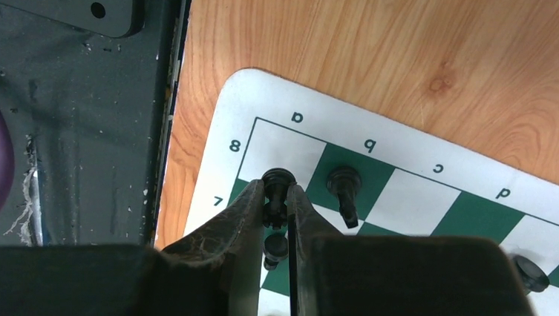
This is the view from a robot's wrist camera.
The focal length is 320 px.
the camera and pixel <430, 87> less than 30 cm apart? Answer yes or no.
Yes.
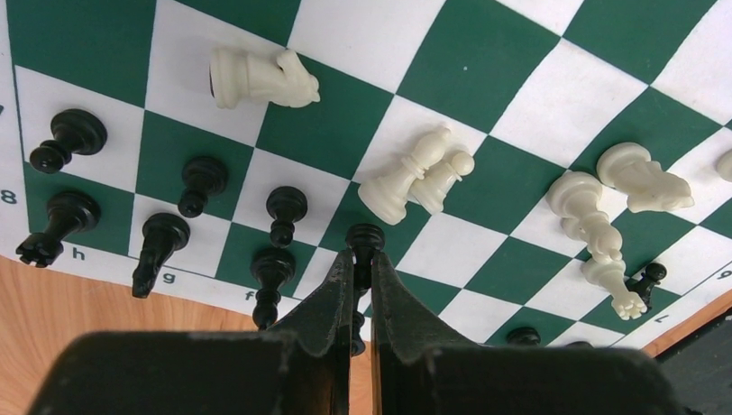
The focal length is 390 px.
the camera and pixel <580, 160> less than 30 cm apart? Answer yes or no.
Yes.
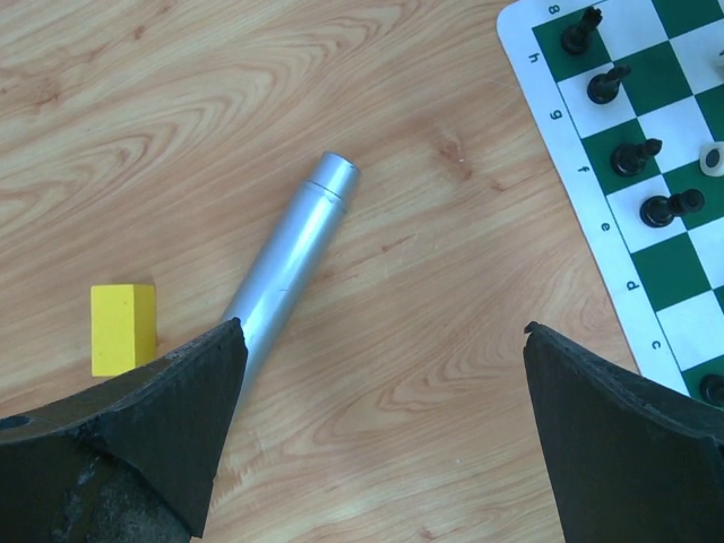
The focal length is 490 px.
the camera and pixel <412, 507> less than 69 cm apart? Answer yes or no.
Yes.
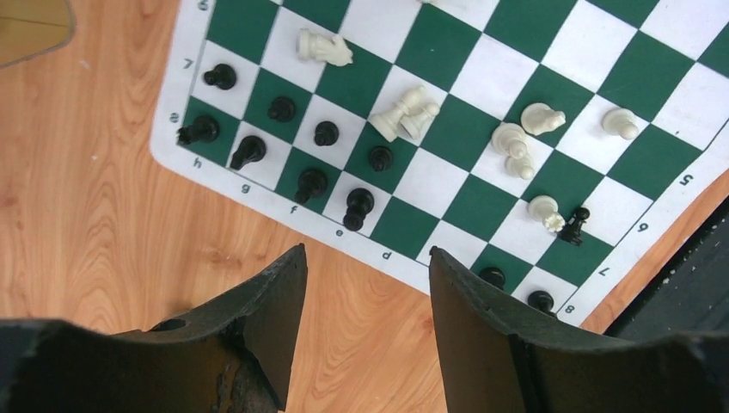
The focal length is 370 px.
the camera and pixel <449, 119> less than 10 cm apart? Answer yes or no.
No.
